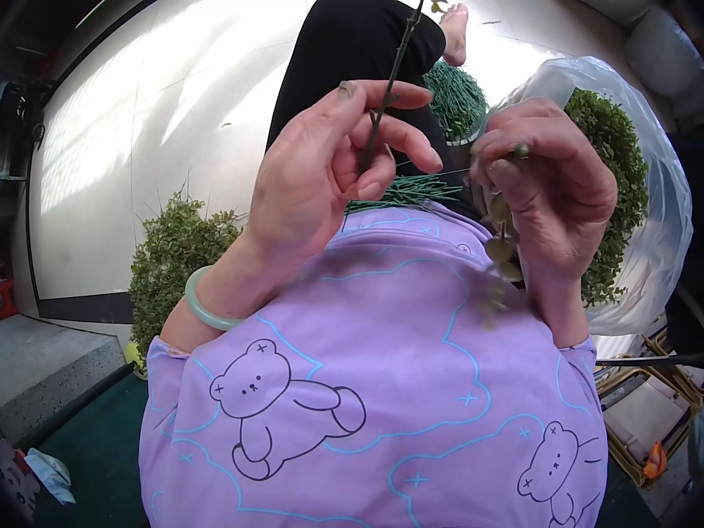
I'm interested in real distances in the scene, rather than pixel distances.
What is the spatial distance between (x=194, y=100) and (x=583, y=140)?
1.060 meters

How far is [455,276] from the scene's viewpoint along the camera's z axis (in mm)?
218

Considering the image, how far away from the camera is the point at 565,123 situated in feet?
0.236

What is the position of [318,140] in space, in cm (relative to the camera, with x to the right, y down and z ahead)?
(-1.5, -5.6, 11.2)

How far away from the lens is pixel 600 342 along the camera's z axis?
77.0 cm

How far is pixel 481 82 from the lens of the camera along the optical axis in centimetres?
57.8

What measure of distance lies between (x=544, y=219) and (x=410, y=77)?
9.18 inches

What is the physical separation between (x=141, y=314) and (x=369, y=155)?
89.9 centimetres

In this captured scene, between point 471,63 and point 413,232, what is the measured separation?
2.566ft

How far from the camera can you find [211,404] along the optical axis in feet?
0.485

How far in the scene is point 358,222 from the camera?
0.273 m

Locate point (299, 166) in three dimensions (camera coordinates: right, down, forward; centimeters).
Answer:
(-2.3, -4.3, 11.3)

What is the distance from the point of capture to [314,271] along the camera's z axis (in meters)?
0.223

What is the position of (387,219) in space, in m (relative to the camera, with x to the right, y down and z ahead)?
(0.037, -0.047, 0.278)

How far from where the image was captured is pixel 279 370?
0.157 meters

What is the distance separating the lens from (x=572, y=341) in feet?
0.685
